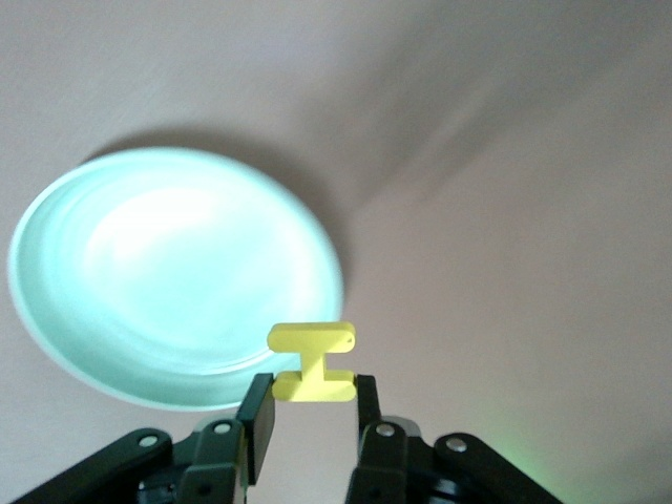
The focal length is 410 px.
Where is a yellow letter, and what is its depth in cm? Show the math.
Position in the image: (312, 364)
Endpoints: (311, 323), (312, 402)
Size in the image = sqrt((312 - 311)^2 + (402 - 323)^2) = 79 px
True size: about 3.0 cm
Depth = focal length * true size / size in the image = 410 * 3.0 / 79 = 15.6 cm
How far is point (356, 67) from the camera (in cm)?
22.6
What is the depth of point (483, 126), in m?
0.251
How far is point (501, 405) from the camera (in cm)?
38.5
